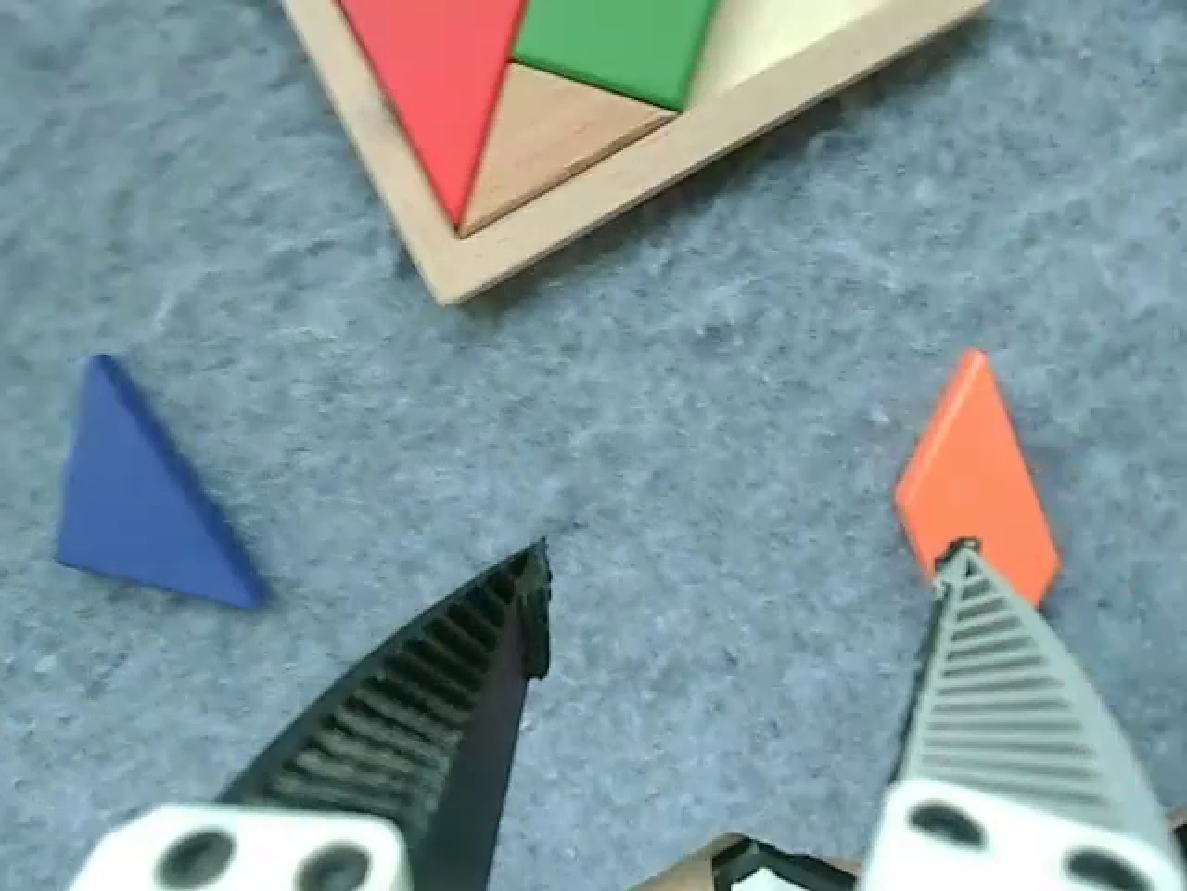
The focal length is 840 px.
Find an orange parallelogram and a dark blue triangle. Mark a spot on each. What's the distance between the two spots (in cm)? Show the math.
Orange parallelogram: pixel (974, 483), depth ~ 17.0 cm
Dark blue triangle: pixel (140, 503), depth ~ 18.2 cm
Offset in the image plane ~ 17.5 cm
Depth offset = 18.2 - 17.0 = 1.2 cm
Distance = sqrt(offset in the image plane**2 + depth offset**2) = sqrt(17.5**2 + 1.2**2) = 17.5 cm
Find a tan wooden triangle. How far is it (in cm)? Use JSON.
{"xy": [548, 140], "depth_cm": 16.5}
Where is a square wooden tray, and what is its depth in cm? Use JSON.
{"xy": [742, 121], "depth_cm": 16.3}
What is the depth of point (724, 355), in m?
0.177
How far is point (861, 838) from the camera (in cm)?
19.1
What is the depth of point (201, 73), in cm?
17.8
